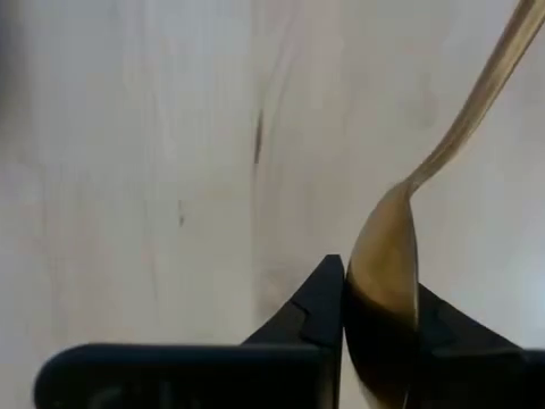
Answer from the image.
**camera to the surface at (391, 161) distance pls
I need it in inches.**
7.4

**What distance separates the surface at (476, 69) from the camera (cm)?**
18.6

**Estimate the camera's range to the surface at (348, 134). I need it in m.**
0.184

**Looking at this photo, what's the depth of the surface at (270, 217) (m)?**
0.186

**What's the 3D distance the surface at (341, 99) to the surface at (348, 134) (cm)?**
1.8

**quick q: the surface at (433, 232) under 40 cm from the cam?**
yes

